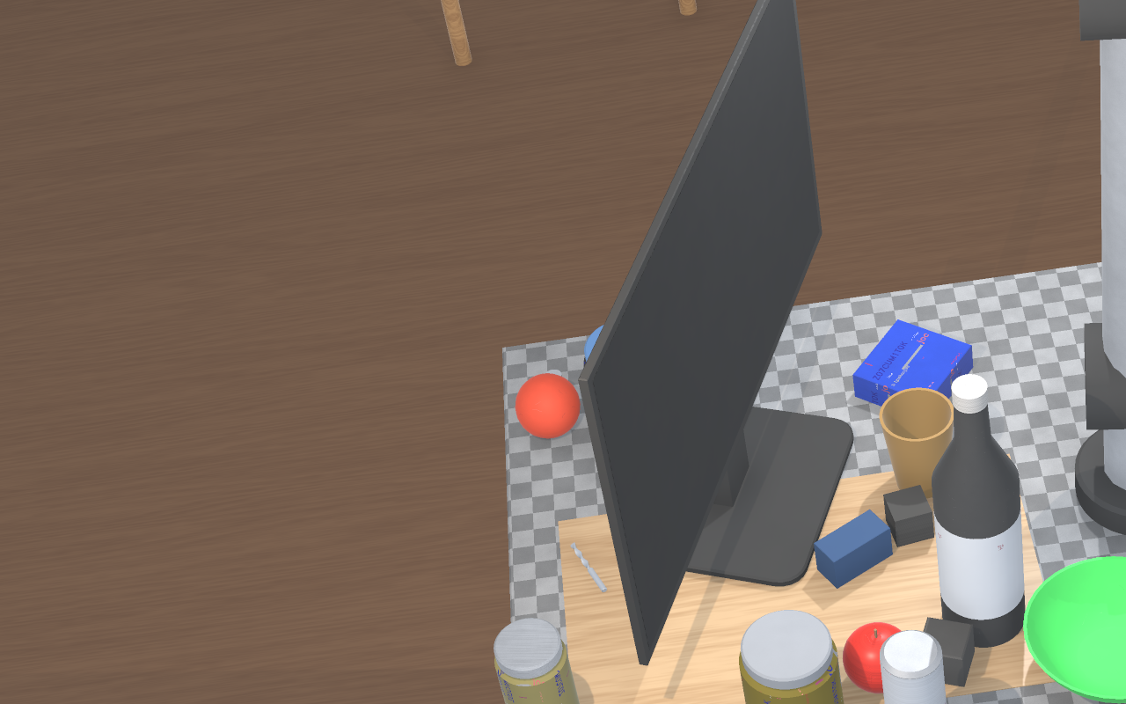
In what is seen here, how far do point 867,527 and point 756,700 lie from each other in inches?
9.88

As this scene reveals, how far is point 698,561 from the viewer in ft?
7.824

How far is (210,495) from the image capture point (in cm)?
345.8

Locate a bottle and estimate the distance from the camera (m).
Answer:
[978,524], 2.152 m

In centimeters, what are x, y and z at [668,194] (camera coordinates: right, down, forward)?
(8.9, -13.3, 210.1)

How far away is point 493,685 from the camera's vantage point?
3.135 m

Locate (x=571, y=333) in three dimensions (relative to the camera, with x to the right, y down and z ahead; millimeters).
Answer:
(12, -27, 3579)

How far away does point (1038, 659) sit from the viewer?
2.192m

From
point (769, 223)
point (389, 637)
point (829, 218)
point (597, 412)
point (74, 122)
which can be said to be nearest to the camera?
point (597, 412)

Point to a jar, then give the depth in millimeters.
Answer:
(789,661), 2149 millimeters

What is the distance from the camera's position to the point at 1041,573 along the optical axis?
2.322m

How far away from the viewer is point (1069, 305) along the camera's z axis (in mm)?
2570

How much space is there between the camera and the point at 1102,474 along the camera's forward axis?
92.54 inches

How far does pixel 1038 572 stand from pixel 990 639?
100 millimetres

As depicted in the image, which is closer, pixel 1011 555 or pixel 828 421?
pixel 1011 555

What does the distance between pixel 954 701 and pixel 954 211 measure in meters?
1.514

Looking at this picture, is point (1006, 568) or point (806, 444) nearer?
point (1006, 568)

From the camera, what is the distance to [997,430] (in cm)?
246.0

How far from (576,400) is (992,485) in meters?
0.530
